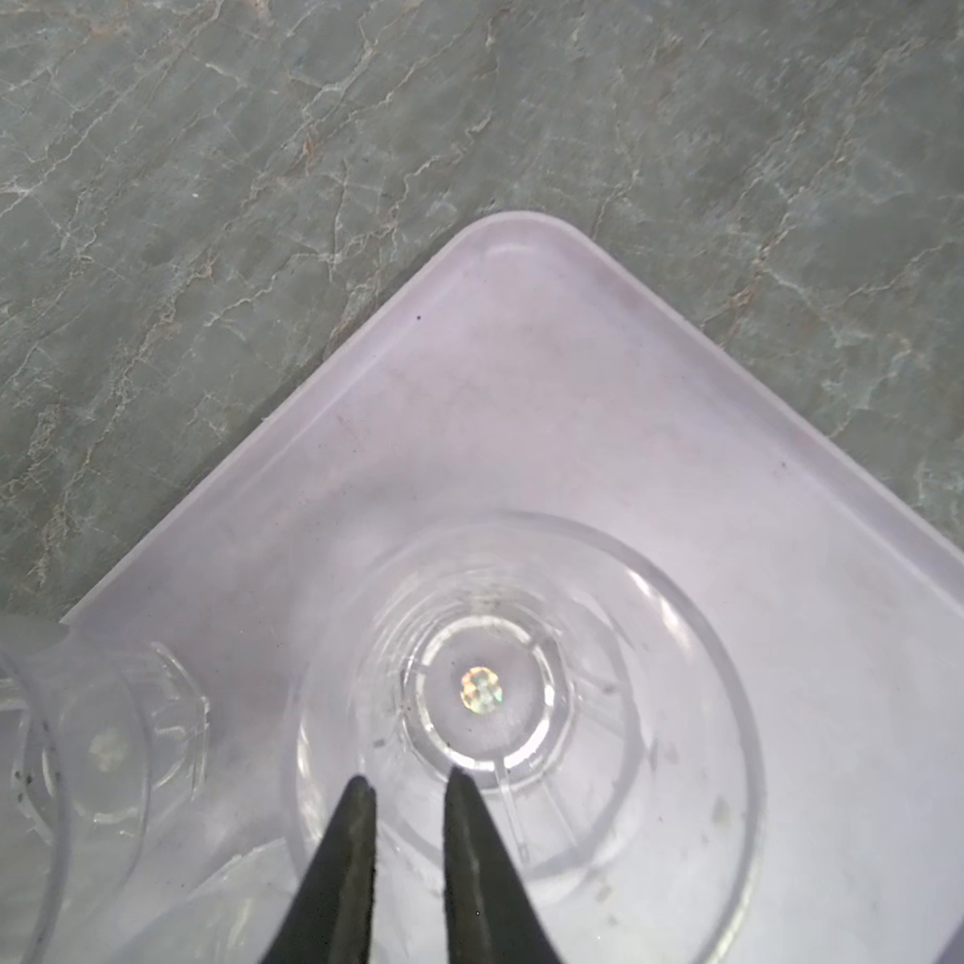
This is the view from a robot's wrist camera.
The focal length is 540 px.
[request] What left-right and up-down translation of the end effector aligns it with the tray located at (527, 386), leaving depth alone (centimeters)?
[reply] 5 cm to the right, 3 cm up
[request] What advance is still needed to bring the fingertips level with the tray (centimeters)?
[reply] Approx. 14 cm
